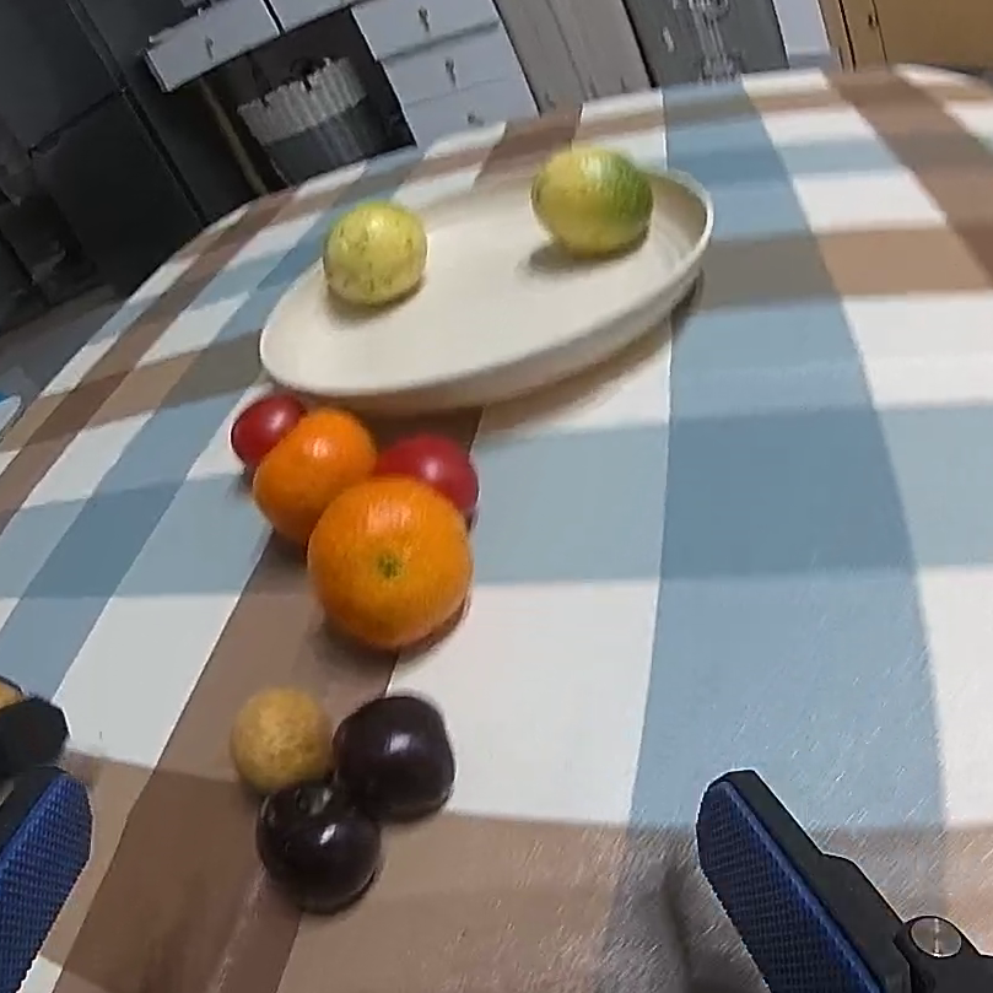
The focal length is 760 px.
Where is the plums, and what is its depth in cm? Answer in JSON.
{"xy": [318, 845], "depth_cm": 14.1}
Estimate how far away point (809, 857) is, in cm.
8.1
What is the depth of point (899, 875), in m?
0.108
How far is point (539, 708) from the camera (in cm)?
16.9
